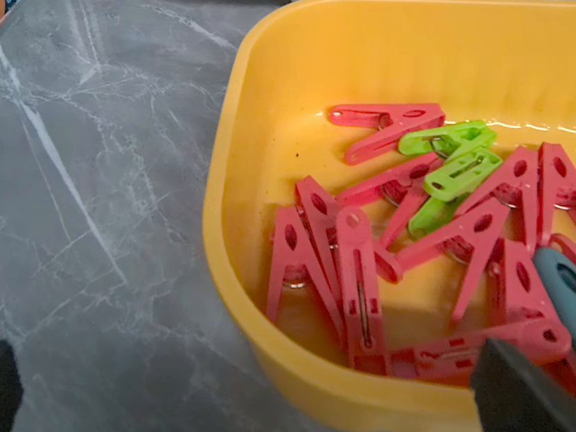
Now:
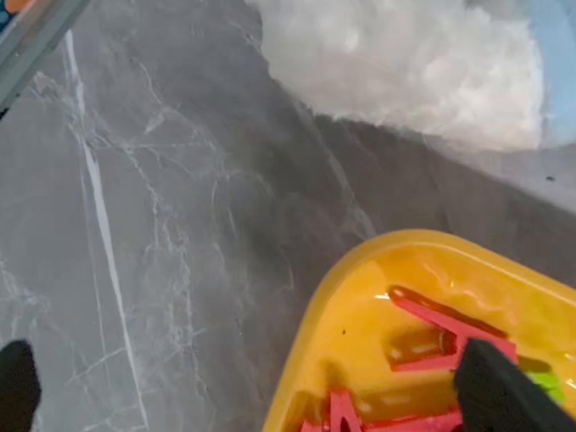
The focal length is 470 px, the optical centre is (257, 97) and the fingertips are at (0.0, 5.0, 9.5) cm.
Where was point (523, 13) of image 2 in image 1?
out of view
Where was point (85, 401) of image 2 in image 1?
[55, 284]
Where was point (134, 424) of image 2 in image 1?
[112, 285]
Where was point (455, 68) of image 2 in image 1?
out of view
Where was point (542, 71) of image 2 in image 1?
out of view
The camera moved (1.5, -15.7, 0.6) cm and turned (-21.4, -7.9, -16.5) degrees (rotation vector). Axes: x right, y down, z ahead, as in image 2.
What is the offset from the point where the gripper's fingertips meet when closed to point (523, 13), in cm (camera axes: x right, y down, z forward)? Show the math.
In image 1: out of view, so can't triangulate
Depth ≈ 19.3 cm
Right of the camera ≈ 11.0 cm
Down from the camera ≈ -3.2 cm
From the fingertips = (right, down, depth) - fingertips = (11.0, -3.2, 19.3) - (0.0, 5.0, 9.5) = (11.0, -8.2, 9.8) cm
Would the fingertips close on that exact spot? no
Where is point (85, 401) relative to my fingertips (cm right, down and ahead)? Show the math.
In image 1: (55, 284)
Lens distortion: small
Without the rotation = (55, 284) rotated by (21.4, 7.9, 16.5) degrees = (120, 48)
Disparity in y = 48 - 401 = -353 px
Pixels from centre = 48 - 97 = -49 px
Depth = (focal length · move down - pixels from centre · move ahead) / disparity = (470 · (-15.7) - (-49) · 0.6) / (-353) = (-7379 - (-29.4)) / (-353) = -7349.6 / (-353) = 20.8 cm
Right of the camera ≈ -7.6 cm
Down from the camera ≈ 12.6 cm
From the fingertips = (right, down, depth) - fingertips = (-7.6, 12.6, 20.8) - (0.0, 5.0, 9.5) = (-7.6, 7.6, 11.3) cm
Would the fingertips close on that exact spot? no
